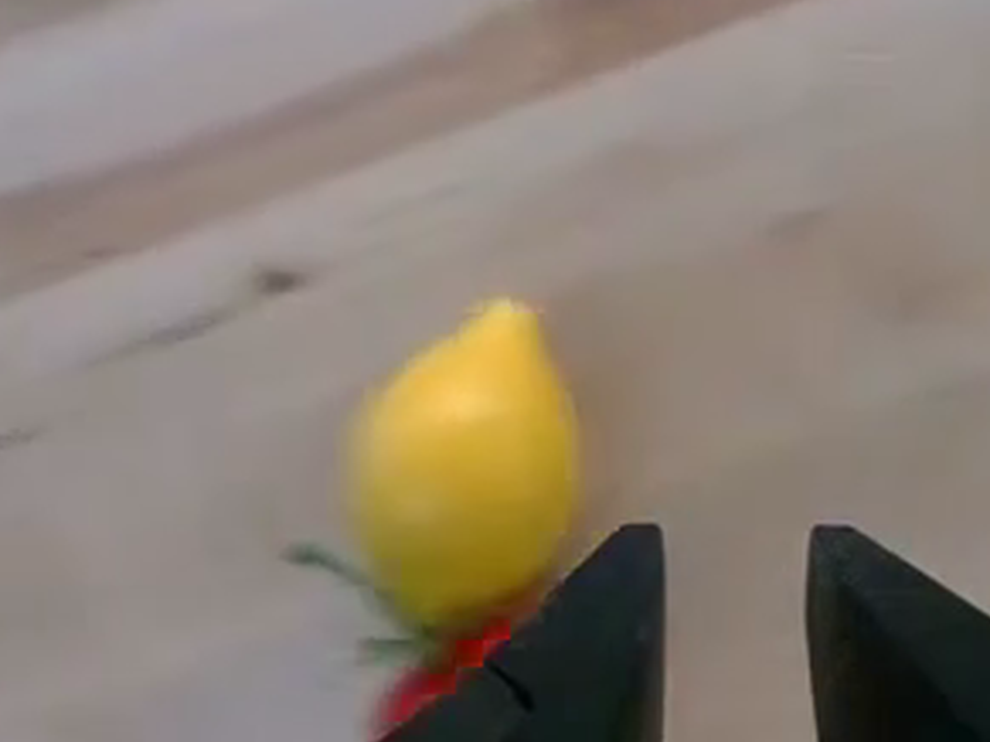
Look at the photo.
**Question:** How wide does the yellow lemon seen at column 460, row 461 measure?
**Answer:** 4.4 cm

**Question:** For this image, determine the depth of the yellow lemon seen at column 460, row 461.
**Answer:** 20.1 cm

